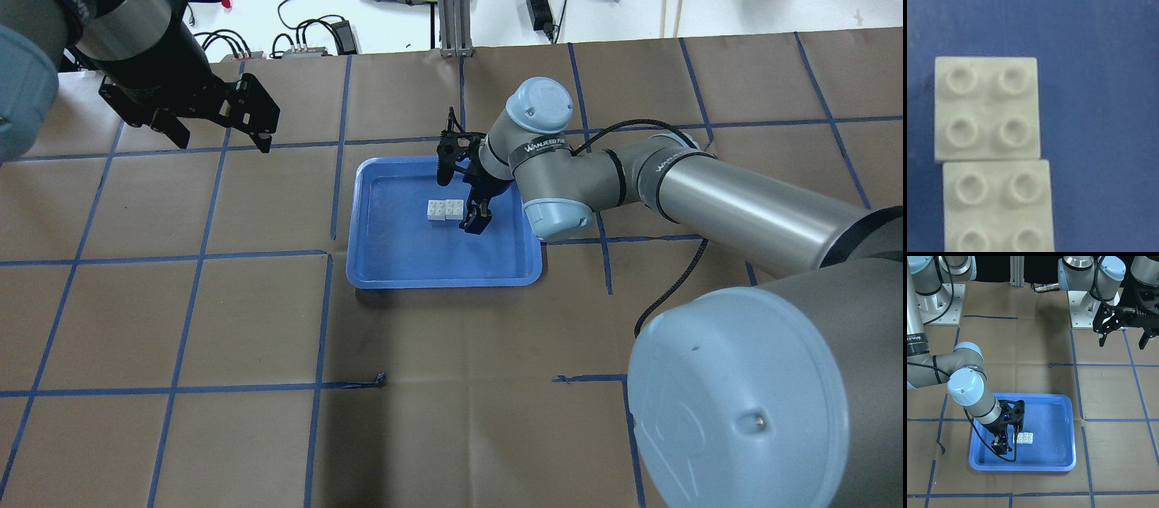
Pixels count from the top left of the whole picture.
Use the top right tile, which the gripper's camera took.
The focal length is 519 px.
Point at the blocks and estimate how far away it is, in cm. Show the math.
Position in the image: (993, 165)
Endpoints: (944, 218), (1052, 215)
Size in pixels = √((1052 - 944)² + (218 - 215)²) = 108 px
Real size ≈ 3.1 cm
Distance = focal length × real size / size in pixels = 519 × 3.1 / 108 = 14.9 cm
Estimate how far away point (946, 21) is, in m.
0.181
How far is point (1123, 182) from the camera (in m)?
0.174
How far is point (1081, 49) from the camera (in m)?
0.183
